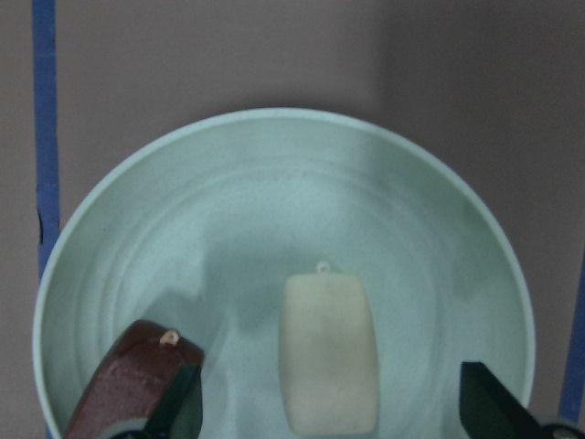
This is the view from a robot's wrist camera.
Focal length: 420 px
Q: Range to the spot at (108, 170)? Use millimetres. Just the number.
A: 183
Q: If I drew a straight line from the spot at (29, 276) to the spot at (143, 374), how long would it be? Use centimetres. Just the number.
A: 8.3
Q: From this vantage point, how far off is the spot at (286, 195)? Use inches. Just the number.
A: 7.1
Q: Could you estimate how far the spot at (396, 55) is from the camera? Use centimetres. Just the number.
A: 17.4
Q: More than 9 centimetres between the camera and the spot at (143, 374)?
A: yes
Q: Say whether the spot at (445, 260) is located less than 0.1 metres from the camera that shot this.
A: no
